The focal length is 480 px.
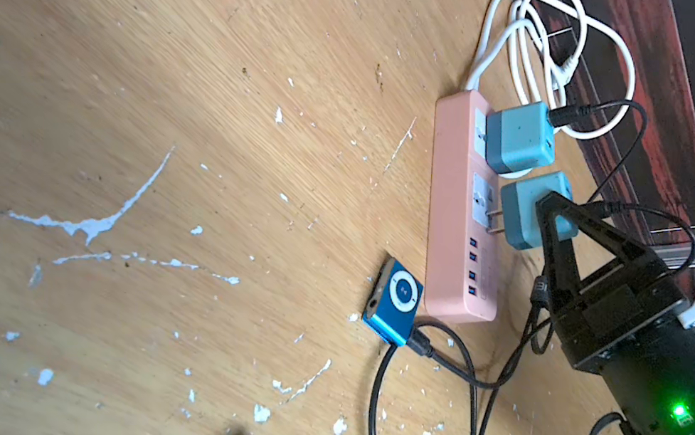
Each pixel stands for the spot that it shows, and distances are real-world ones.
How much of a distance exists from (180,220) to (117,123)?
0.131ft

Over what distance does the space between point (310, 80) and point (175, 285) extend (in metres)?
0.126

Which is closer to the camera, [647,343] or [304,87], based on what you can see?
[647,343]

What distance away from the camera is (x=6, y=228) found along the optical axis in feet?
0.541

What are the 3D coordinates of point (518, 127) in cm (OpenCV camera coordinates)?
(12.0, -5.8, 31.8)

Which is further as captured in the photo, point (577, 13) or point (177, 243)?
point (577, 13)

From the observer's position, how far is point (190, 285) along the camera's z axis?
20.4 centimetres

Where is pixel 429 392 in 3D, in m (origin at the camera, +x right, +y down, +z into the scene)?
(0.056, 0.108, 0.311)

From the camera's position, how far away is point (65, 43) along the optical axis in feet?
0.603

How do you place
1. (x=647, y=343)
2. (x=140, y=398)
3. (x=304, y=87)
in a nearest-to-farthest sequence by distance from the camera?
1. (x=140, y=398)
2. (x=647, y=343)
3. (x=304, y=87)

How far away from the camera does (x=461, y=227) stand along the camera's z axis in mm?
309

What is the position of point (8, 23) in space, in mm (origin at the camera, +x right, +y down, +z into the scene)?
(-106, -58, 173)

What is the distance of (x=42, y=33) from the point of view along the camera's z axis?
17.9 cm

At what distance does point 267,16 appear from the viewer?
0.251m

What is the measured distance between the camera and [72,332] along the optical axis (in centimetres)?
17.3

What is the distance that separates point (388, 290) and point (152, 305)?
0.126 m

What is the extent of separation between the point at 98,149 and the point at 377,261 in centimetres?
15.4

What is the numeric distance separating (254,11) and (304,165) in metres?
0.074

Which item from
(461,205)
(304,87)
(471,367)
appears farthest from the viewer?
(471,367)

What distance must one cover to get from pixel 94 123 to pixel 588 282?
23.0 cm

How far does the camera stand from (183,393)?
0.644 ft

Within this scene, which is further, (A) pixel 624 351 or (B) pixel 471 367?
(B) pixel 471 367

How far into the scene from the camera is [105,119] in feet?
0.623
